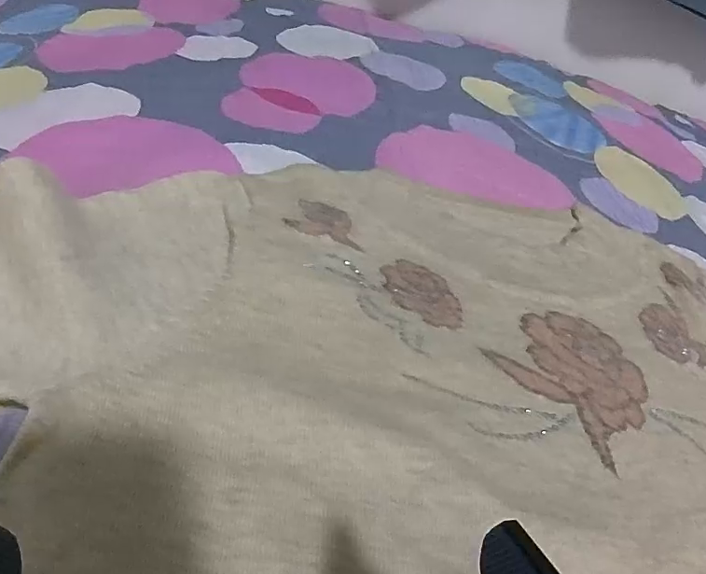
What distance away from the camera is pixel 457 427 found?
0.221 meters

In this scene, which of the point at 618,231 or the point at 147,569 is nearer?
the point at 147,569

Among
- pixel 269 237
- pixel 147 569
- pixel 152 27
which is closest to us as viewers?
pixel 147 569

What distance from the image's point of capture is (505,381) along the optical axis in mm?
249

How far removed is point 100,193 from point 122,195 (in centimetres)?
1.4

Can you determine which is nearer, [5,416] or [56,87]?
[5,416]

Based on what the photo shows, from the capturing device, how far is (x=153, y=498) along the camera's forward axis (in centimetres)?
16.3

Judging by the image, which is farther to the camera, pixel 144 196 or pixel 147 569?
pixel 144 196

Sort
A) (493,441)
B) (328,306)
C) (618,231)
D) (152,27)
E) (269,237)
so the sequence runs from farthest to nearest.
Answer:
1. (152,27)
2. (618,231)
3. (269,237)
4. (328,306)
5. (493,441)

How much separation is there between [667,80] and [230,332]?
2.878ft

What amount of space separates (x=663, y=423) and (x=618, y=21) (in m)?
0.721

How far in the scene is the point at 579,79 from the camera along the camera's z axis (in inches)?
28.45

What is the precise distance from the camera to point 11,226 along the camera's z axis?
0.241 meters

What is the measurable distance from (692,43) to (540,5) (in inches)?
11.02

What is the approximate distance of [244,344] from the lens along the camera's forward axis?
9.07 inches

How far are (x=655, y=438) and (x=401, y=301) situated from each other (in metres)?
0.143

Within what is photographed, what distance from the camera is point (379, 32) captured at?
2.113 feet

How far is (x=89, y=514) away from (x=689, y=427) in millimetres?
276

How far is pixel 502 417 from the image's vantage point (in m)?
0.231

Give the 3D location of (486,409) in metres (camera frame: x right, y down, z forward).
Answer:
(0.057, 0.050, 0.233)

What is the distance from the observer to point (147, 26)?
22.15 inches

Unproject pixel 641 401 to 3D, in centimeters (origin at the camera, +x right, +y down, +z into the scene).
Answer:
(14.8, 5.2, 26.0)

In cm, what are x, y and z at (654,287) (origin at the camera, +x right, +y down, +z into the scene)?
(20.4, -0.6, 34.8)
